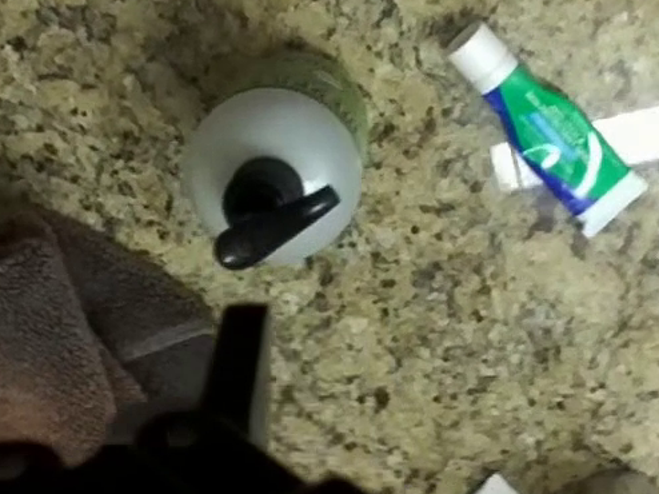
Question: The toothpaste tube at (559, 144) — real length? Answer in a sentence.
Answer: Lengthwise, the toothpaste tube at (559, 144) comes in at around 11.6 centimetres.

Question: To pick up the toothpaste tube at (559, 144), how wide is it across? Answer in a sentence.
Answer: The physical width of the toothpaste tube at (559, 144) comes out to 3.3 centimetres.

